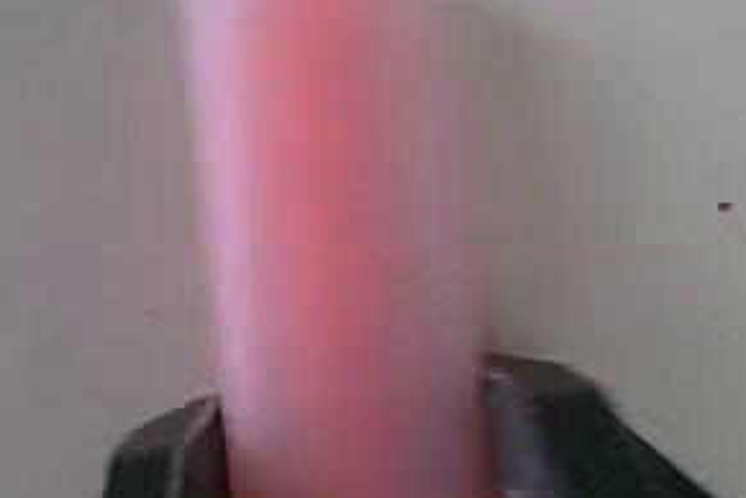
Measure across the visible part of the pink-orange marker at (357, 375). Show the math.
True span ≈ 2.4 cm
Opposite edges: (225, 386), (481, 365)
Span in the image = sqrt((481 - 225)^2 + (386 - 365)^2) = 257 px
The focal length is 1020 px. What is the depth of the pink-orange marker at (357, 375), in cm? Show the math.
Depth = focal length * true span / span in the image = 1020 * 2.4 / 257 = 9.5 cm
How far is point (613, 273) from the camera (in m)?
0.096
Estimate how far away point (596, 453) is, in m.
0.077
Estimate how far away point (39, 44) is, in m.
0.107
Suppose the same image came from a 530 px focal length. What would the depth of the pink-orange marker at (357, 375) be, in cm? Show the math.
Depth = focal length * true span / span in the image = 530 * 2.4 / 257 = 4.9 cm
